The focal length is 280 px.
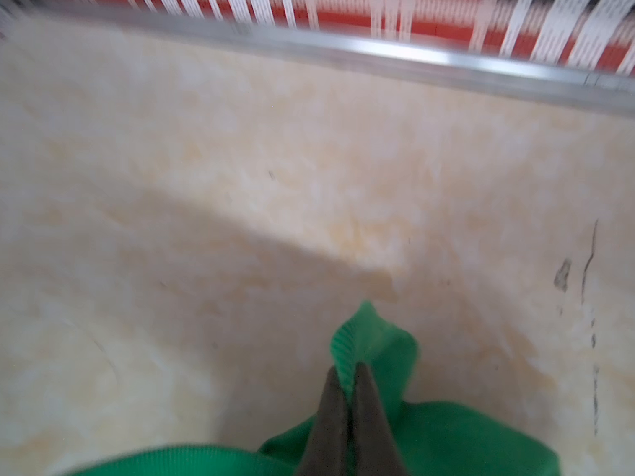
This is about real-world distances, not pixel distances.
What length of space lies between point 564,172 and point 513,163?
0.04 m

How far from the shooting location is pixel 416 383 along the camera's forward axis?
21.1 centimetres

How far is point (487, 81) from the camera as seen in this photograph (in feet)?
0.85

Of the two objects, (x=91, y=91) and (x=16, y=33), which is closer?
(x=91, y=91)

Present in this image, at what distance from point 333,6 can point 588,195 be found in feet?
1.05

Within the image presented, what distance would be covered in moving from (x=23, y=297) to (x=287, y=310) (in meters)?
0.28

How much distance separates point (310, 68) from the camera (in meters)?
0.31

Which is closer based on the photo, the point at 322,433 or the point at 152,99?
the point at 322,433

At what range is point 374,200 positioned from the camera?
0.25 meters

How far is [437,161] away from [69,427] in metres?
0.39

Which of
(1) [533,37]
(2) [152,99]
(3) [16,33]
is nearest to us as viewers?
(1) [533,37]

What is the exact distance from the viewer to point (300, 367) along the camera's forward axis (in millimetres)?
234

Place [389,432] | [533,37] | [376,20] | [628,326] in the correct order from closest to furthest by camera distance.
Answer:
1. [389,432]
2. [628,326]
3. [533,37]
4. [376,20]

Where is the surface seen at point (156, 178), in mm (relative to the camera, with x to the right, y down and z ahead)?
(-167, -59, 318)

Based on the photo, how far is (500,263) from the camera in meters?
0.21

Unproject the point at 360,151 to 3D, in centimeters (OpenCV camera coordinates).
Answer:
(4.3, -7.8, 26.8)

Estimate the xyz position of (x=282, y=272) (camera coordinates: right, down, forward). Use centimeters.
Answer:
(-2.9, 2.9, 25.8)

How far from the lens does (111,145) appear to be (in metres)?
0.34

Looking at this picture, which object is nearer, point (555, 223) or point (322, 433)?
point (322, 433)

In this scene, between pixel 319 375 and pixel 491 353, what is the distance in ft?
0.44

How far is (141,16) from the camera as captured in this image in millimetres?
414

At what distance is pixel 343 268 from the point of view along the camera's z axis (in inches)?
9.67

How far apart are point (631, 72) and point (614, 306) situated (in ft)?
0.72
